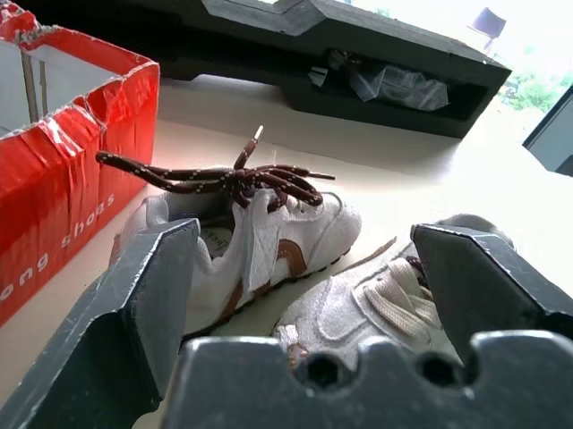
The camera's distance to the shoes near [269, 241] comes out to 180 millimeters.
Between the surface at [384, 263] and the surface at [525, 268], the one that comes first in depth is the surface at [525, 268].
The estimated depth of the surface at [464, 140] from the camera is 521 millimeters.
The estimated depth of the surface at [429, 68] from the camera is 460 millimeters.
